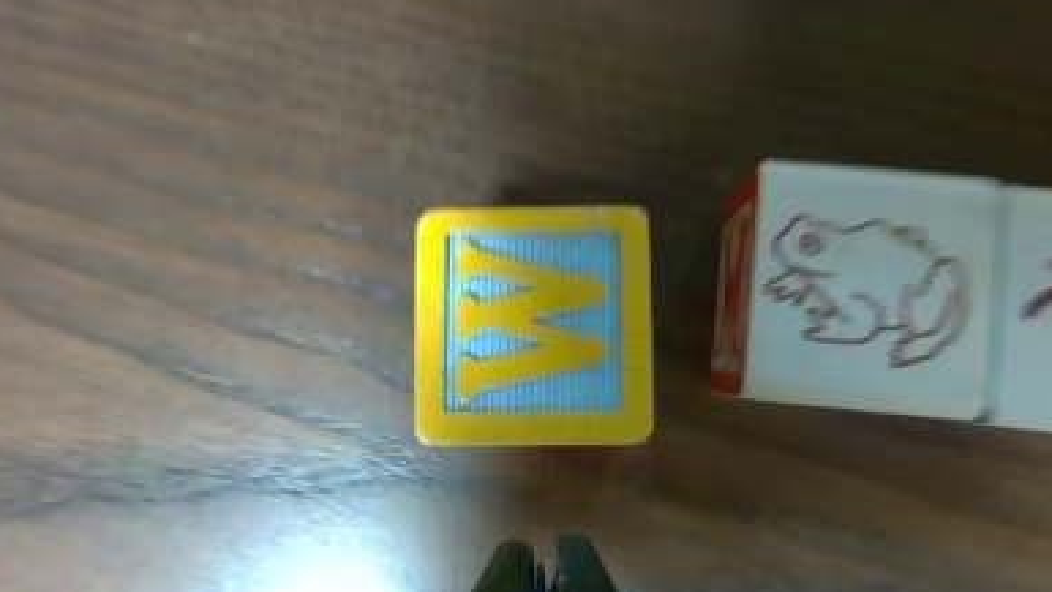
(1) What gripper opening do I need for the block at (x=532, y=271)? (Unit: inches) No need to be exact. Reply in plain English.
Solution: In reality, the block at (x=532, y=271) is 1 in wide.
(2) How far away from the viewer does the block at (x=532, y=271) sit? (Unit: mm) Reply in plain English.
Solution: In camera coordinates, the block at (x=532, y=271) has a depth of 113 mm.
